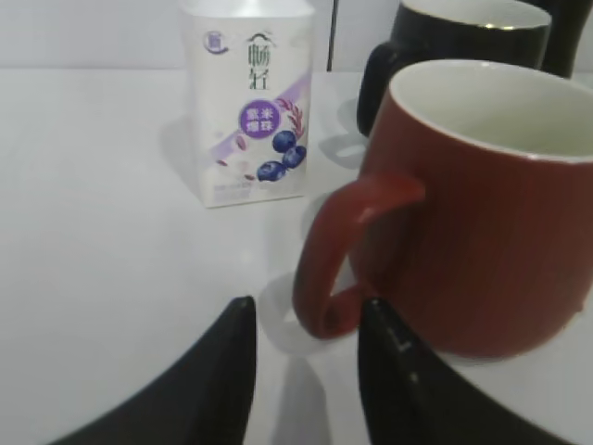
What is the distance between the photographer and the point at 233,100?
0.654 ft

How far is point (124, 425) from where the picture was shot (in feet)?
0.212

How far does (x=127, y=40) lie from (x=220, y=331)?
335 mm

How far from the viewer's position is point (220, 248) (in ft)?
0.673

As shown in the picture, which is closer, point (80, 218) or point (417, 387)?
point (417, 387)

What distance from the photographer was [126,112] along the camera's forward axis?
0.311 m

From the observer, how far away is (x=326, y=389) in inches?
6.00

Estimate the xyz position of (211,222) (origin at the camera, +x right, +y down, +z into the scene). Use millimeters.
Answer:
(-41, 8, 220)

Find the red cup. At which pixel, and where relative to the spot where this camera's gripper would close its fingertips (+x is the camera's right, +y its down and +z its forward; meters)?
(483, 205), offset (0.049, -0.036, 0.006)

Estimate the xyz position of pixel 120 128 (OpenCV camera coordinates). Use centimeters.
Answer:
(-11.2, -5.0, 29.2)

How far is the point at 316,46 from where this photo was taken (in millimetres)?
392

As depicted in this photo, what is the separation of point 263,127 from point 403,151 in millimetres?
88

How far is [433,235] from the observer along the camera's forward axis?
5.43 inches

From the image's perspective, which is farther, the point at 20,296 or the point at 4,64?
the point at 4,64

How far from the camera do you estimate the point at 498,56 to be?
22.7cm

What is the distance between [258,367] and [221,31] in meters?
0.129

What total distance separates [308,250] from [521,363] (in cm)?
9.4
